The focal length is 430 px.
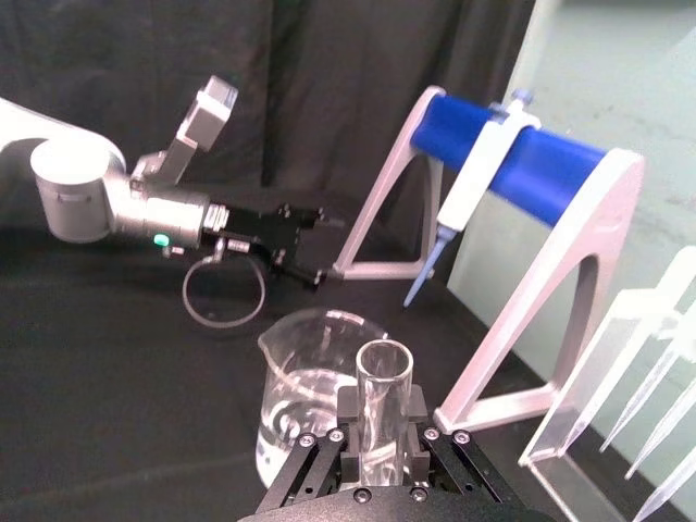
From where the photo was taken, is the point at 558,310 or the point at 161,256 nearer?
the point at 161,256

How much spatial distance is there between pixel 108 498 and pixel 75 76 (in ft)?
2.137

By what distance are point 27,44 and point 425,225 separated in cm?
65.3

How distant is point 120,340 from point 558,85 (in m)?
0.822

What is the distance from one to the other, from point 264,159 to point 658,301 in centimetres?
71.1

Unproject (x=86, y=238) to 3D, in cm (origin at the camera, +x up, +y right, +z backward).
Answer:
(2.2, -25.2, -41.0)

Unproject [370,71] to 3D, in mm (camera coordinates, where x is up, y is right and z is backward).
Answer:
(370, 45, -828)

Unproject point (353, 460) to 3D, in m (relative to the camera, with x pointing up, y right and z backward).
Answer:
(-0.062, 0.002, -0.134)

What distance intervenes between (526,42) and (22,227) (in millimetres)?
912

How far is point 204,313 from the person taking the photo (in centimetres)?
47.9

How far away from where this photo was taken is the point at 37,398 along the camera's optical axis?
0.345m

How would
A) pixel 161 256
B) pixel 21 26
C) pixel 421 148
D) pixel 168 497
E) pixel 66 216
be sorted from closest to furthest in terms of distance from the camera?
1. pixel 168 497
2. pixel 66 216
3. pixel 421 148
4. pixel 161 256
5. pixel 21 26

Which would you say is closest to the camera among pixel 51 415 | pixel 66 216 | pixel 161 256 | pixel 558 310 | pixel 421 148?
pixel 51 415

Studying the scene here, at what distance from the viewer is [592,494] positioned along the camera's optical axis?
36.4 cm

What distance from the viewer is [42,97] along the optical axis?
67.5 centimetres

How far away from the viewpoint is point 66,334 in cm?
41.0

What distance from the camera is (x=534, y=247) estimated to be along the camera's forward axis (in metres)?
0.844

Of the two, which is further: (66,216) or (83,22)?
(83,22)

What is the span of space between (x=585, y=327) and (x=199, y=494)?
0.353 meters

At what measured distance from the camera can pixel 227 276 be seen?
552mm

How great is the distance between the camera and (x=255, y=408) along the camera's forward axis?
1.254 ft

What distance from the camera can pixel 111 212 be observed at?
1.296 ft

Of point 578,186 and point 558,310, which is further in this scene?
point 558,310
